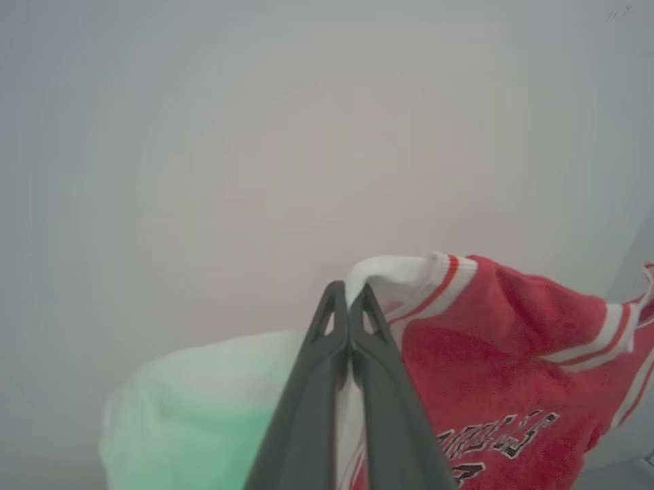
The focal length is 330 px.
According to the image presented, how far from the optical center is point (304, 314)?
349 millimetres

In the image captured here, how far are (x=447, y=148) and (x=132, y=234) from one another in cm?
30.1

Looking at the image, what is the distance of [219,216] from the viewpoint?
0.965 ft

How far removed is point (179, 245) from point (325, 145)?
153 mm

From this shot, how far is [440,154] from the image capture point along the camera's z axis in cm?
34.1

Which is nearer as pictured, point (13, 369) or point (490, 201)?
point (13, 369)

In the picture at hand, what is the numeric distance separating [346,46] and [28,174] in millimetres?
259

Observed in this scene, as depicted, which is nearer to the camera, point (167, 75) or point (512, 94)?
point (167, 75)

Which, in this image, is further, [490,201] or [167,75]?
[490,201]

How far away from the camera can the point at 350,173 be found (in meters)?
0.318

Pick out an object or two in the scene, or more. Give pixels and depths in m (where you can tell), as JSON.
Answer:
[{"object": "garment", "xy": [503, 340]}, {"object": "plain pale wall", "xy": [257, 135], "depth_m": 0.286}]

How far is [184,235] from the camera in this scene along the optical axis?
290mm

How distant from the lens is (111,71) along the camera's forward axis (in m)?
0.245

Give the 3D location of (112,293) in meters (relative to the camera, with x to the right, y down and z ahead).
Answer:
(-0.178, 0.041, 0.286)

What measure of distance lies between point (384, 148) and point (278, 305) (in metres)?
0.185

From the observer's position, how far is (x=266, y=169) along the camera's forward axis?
29.6 cm

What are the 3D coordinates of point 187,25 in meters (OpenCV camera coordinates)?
(-0.101, -0.159, 0.251)

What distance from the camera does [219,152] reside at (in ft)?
0.922
